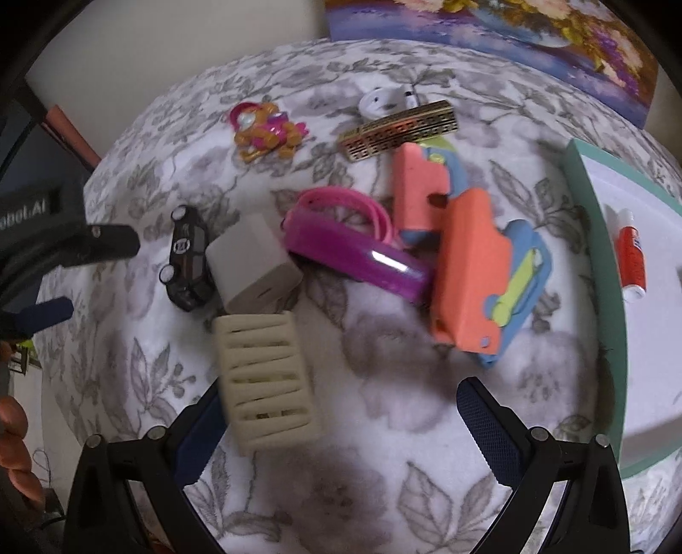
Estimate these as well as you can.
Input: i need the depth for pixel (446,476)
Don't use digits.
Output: ten centimetres
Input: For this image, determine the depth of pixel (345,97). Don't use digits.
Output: twenty centimetres
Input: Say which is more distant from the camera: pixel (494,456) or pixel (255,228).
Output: pixel (255,228)
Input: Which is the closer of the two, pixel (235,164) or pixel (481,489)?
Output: pixel (481,489)
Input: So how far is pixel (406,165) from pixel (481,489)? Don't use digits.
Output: eighteen centimetres
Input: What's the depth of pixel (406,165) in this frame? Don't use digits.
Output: thirteen centimetres
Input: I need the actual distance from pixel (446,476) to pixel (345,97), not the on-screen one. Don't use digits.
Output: thirty centimetres
